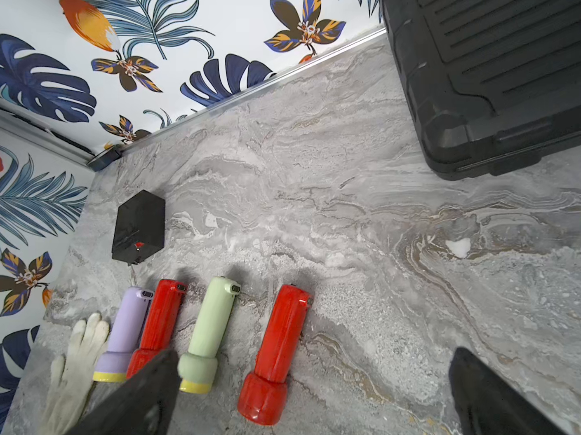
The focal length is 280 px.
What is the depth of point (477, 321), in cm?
24.0
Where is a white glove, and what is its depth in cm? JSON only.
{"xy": [74, 368], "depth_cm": 47.1}
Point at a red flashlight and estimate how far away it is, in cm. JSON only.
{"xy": [264, 392], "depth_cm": 26.9}
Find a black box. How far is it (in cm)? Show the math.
Position in the image: (137, 242)
Endpoints: (116, 223), (163, 231)
Span in the image = √((163 - 116)² + (231 - 223)²) = 48 px
Physical span ≈ 8.2 cm
Depth = focal length · physical span / span in the image = 280 · 8.2 / 48 = 47.8 cm
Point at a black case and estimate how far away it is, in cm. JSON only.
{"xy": [544, 59], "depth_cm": 21.6}
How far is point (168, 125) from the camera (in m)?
0.660
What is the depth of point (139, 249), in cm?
45.9
